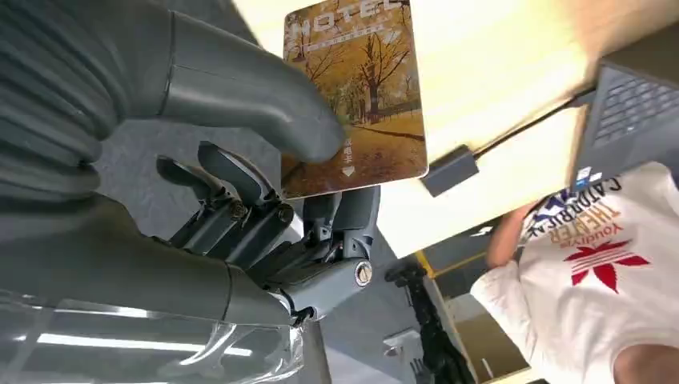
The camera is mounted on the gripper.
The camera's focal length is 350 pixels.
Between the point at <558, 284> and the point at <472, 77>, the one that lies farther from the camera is the point at <558, 284>.
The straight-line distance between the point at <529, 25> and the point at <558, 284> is 24.0 in.
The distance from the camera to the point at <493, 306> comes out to 33.9 in.
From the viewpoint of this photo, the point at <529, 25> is 12.6 in away.
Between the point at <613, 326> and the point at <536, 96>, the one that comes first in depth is the point at <536, 96>.
